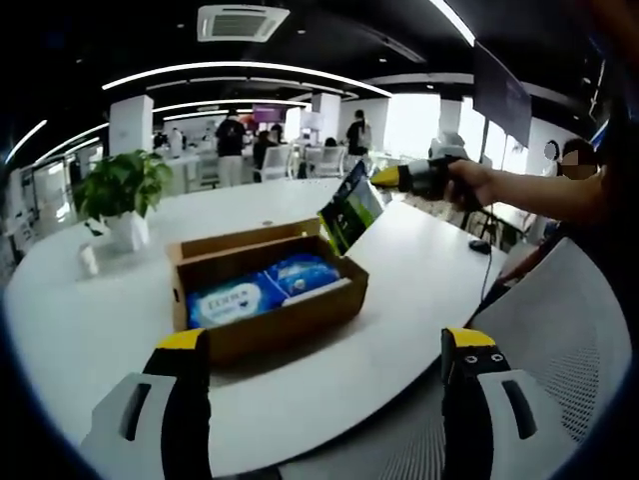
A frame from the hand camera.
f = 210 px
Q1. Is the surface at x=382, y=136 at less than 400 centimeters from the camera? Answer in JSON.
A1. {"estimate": false}

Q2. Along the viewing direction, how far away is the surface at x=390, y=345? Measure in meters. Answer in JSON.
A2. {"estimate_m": 0.294}

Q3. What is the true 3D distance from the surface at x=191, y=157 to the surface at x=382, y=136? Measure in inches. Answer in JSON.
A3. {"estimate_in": 189.8}

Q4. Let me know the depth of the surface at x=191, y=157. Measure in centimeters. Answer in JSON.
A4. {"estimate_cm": 272.3}

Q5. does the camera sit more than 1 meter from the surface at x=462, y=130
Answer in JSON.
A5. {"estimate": true}

